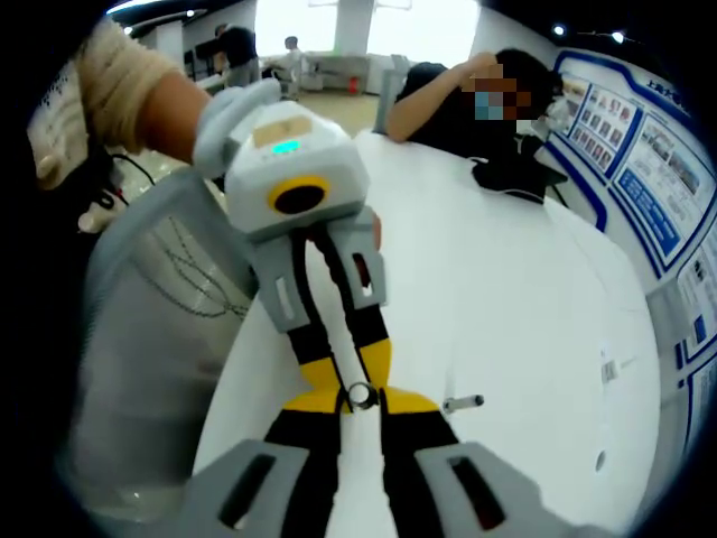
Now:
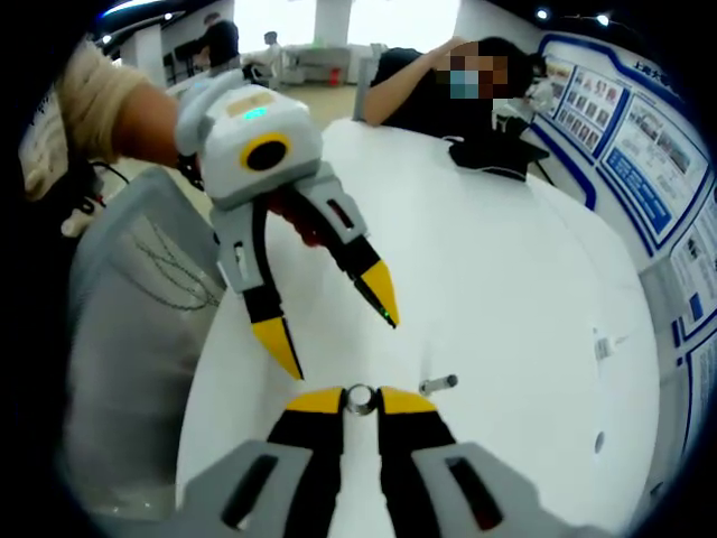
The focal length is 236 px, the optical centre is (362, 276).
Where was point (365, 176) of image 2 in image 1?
[392, 193]
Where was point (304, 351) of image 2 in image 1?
hidden
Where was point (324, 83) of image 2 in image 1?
[342, 91]
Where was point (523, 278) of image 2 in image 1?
[539, 301]
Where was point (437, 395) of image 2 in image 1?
[461, 412]
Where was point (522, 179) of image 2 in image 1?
[540, 202]
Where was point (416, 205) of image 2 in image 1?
[441, 225]
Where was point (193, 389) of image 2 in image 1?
[215, 395]
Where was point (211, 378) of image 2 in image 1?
[233, 388]
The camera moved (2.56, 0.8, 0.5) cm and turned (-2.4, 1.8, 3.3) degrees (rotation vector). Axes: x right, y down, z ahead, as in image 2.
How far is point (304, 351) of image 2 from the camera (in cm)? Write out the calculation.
In image 1: hidden, so can't triangulate
Depth ~ 22.1 cm
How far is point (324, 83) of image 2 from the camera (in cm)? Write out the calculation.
In image 1: (342, 91)
Lens distortion: too large to triangulate
Depth ~ 330.0 cm
